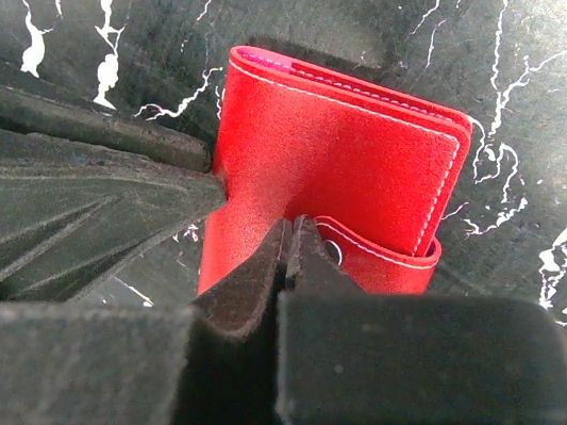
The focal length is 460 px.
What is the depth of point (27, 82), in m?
0.123
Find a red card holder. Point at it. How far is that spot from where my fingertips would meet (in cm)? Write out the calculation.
Where the fingertips would meet: at (292, 229), depth ≈ 14.9 cm
Red card holder: at (343, 152), depth ≈ 13.3 cm
Forward = object depth - fingertip depth = 13.3 - 14.9 = -1.6 cm
Right of the fingertips ≈ 1.5 cm
Down from the fingertips ≈ -2.4 cm
Distance = √(forward² + right² + down²) = √((-1.6)² + 1.5² + (-2.4)²) = 3.3 cm
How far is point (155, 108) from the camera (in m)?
0.168
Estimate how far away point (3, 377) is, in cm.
3.0
